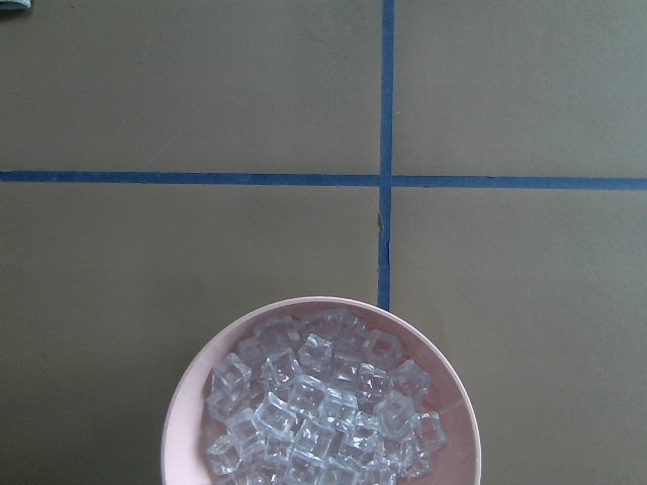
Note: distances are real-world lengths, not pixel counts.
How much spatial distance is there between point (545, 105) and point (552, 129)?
0.073ft

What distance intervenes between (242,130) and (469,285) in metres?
0.24

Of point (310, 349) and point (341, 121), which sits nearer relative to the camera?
point (310, 349)

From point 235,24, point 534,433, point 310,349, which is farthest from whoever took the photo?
point 235,24

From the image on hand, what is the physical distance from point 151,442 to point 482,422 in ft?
0.91

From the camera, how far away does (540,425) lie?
1.269ft

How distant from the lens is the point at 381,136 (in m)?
0.41

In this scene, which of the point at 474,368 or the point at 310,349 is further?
the point at 474,368

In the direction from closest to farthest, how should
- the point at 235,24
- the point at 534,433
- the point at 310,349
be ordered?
the point at 310,349 < the point at 534,433 < the point at 235,24

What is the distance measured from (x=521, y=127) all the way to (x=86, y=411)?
1.460 ft

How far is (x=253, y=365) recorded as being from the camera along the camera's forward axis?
340 millimetres

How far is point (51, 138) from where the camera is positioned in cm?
41.5

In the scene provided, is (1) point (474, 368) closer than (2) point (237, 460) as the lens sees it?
No

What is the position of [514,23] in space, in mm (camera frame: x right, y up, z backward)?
(167, 192, -412)

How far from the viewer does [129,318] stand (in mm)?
401

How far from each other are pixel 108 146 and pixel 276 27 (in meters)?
0.18

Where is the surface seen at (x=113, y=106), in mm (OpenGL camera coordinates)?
(-188, 120, -416)

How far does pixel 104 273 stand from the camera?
405mm

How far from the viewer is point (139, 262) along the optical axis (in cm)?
40.5

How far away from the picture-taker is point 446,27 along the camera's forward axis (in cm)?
41.3

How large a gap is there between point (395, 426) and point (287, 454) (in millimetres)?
80

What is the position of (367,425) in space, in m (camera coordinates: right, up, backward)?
(0.030, -0.132, -0.333)

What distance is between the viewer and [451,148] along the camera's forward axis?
1.329 ft
